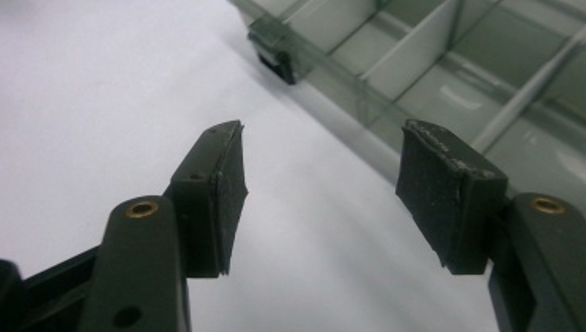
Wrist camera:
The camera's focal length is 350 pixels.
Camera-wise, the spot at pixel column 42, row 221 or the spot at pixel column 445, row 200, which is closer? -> The spot at pixel column 445, row 200.
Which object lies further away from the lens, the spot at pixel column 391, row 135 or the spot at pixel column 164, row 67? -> The spot at pixel column 164, row 67.
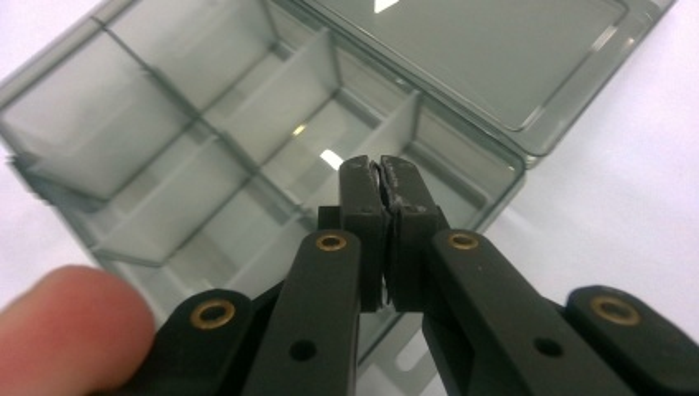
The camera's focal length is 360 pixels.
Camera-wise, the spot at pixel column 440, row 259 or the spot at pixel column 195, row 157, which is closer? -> The spot at pixel column 440, row 259.
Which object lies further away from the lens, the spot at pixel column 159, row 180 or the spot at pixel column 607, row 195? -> The spot at pixel column 159, row 180.
